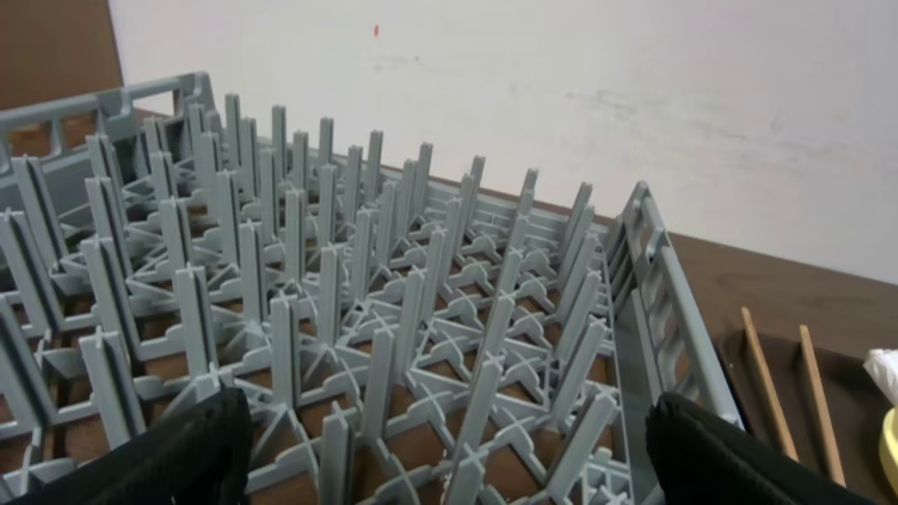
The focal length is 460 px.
How far is the brown serving tray at pixel (859, 404) from my fingertips? -> 44.2 cm.
